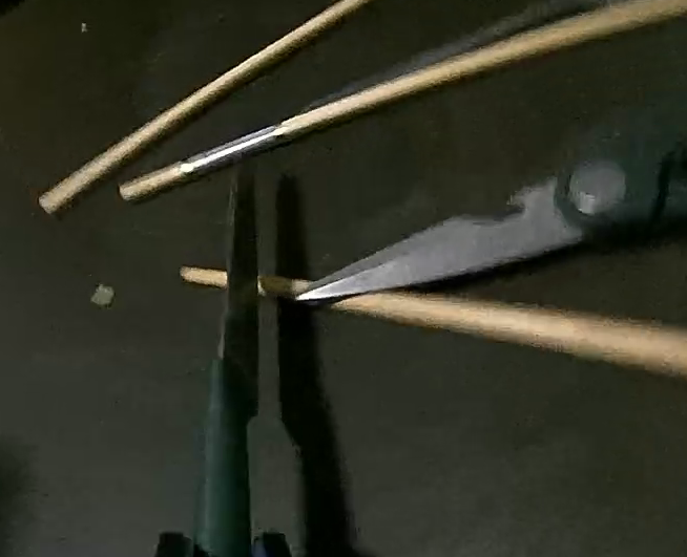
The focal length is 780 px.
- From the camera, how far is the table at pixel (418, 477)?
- 188 millimeters
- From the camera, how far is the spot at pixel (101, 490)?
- 225 millimeters
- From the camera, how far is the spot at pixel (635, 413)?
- 175 millimeters
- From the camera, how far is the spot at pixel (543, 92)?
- 251 millimeters
